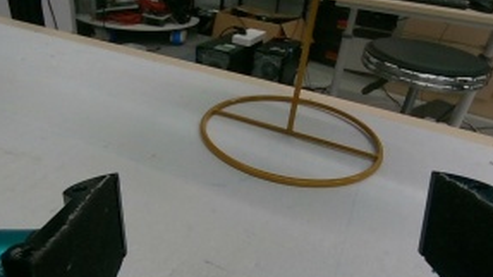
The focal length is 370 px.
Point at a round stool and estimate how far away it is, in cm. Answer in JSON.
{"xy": [421, 62], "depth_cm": 89.8}
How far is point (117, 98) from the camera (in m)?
0.361
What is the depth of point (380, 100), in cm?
222.2
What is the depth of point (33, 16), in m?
1.234
